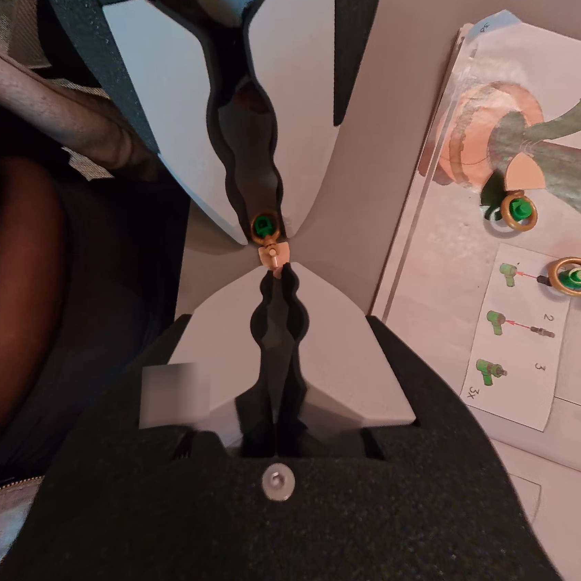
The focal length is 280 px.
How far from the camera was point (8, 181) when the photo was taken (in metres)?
0.187

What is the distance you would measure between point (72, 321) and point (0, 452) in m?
0.110

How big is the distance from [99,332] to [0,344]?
5.7 centimetres

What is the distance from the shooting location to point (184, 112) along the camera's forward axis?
96 mm

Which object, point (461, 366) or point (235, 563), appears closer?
point (235, 563)

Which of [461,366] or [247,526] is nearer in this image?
[247,526]

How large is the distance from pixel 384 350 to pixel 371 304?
6.2 centimetres

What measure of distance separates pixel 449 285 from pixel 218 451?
129 mm

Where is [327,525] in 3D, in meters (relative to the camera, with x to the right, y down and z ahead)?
(0.006, 0.038, 0.044)

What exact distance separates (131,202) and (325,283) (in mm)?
263

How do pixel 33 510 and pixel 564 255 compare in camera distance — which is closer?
pixel 33 510

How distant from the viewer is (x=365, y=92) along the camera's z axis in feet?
0.499

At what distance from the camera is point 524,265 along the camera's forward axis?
137 mm

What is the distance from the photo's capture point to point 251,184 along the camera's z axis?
15.1 centimetres

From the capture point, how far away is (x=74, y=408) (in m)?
0.211

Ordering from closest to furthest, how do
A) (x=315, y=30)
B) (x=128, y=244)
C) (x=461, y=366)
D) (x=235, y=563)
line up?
(x=235, y=563) → (x=315, y=30) → (x=461, y=366) → (x=128, y=244)

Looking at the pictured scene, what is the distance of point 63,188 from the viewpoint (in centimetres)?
23.1

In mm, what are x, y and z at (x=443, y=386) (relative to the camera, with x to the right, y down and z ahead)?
(39, 25, 72)

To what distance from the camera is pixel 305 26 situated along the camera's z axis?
8.3 centimetres

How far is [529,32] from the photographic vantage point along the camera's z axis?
142 millimetres

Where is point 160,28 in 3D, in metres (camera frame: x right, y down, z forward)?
(-0.039, -0.078, 0.081)

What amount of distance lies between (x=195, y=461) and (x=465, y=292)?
13.8 centimetres

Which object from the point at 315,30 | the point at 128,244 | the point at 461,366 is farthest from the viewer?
the point at 128,244
